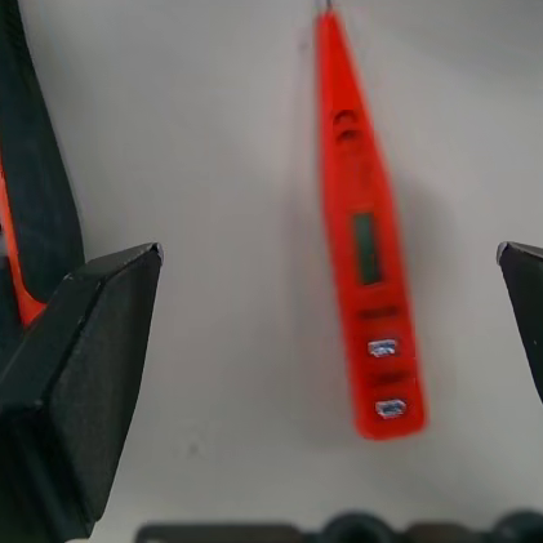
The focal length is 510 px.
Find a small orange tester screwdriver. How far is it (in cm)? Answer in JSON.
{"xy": [364, 234], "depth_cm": 12.0}
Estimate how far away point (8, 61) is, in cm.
11.6
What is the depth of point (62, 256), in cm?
11.5
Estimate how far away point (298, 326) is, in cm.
12.9
